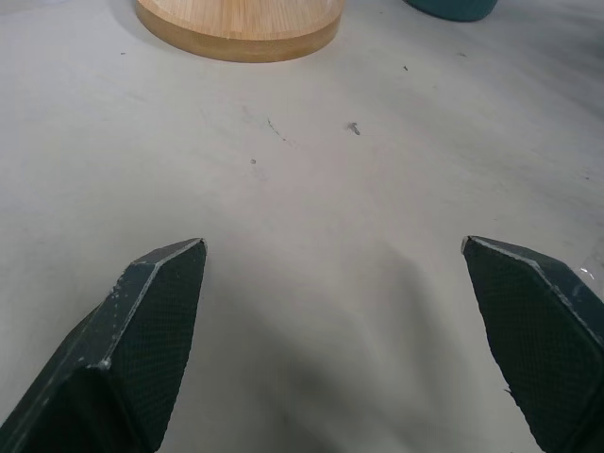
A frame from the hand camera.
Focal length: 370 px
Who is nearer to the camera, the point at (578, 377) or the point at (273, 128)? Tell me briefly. That would be the point at (578, 377).
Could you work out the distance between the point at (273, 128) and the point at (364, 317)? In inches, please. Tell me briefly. That's roughly 3.4 inches.
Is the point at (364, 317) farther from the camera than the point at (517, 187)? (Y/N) N.
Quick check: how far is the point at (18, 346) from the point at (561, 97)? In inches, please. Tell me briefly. Best guess: 10.3 inches.
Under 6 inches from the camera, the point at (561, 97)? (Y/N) N.
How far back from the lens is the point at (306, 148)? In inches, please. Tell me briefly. Roughly 6.0 inches from the viewpoint.
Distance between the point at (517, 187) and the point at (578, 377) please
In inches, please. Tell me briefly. About 4.4 inches apart.
